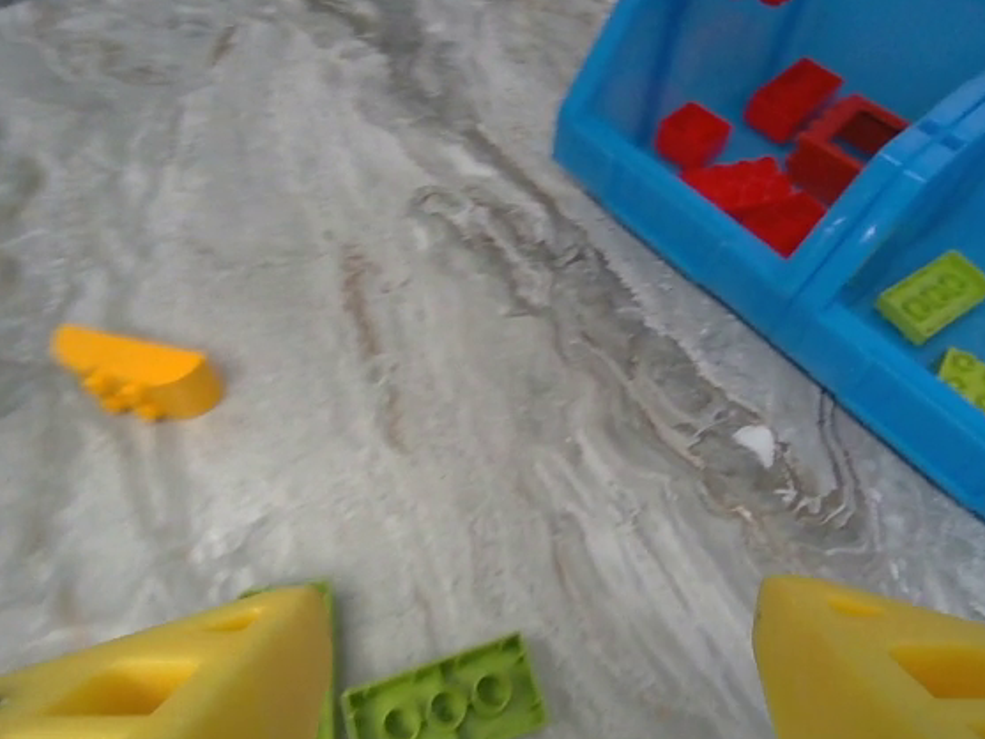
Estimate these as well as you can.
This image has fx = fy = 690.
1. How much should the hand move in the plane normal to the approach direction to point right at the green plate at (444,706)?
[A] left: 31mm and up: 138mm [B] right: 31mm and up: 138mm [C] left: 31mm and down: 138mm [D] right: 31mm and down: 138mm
C
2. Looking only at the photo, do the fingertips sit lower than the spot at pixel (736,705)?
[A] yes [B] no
B
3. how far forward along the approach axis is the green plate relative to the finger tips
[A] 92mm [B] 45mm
A
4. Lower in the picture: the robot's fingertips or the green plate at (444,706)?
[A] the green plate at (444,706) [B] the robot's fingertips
A
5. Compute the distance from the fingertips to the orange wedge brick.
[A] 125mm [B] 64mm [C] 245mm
C
